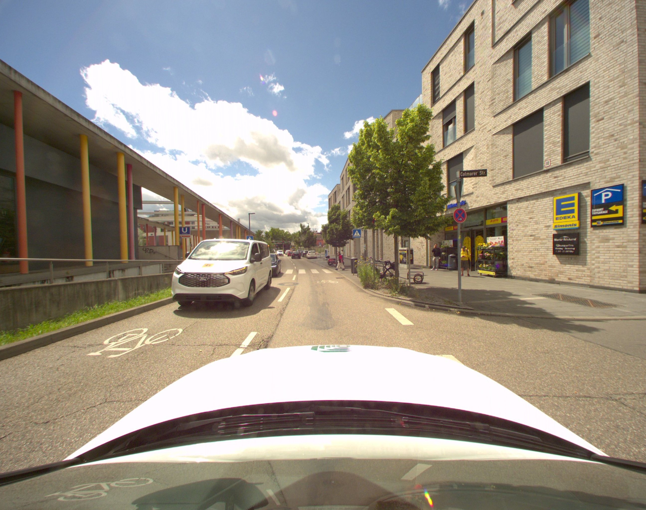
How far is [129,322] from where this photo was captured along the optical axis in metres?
5.12

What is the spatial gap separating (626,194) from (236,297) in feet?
38.7

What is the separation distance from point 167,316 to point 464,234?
1666cm

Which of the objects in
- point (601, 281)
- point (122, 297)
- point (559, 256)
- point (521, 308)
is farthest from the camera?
point (559, 256)

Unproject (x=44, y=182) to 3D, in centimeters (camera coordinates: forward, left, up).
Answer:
(894, 1046, 258)

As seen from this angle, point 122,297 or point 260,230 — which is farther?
point 260,230

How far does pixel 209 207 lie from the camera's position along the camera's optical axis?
24.8 metres

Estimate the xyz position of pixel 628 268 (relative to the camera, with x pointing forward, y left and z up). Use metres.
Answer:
(7.35, -9.14, -0.46)

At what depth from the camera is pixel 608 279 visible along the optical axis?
25.6 feet

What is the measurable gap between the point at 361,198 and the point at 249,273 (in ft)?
17.9

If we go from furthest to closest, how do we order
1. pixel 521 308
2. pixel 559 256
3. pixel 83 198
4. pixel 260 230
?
pixel 260 230
pixel 83 198
pixel 559 256
pixel 521 308

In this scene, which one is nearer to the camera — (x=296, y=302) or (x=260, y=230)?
(x=296, y=302)

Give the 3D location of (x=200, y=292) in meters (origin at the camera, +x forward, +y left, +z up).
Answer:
(5.86, 3.08, -0.93)

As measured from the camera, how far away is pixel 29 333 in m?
4.00

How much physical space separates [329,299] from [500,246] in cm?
938

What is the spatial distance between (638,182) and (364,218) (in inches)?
327

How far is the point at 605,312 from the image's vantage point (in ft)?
18.1

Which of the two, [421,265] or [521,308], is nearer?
[521,308]

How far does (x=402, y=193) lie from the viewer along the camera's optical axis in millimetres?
8045

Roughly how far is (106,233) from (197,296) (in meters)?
10.2

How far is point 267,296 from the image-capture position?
328 inches

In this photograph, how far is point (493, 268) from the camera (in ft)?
39.1

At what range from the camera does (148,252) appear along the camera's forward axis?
16.7 metres
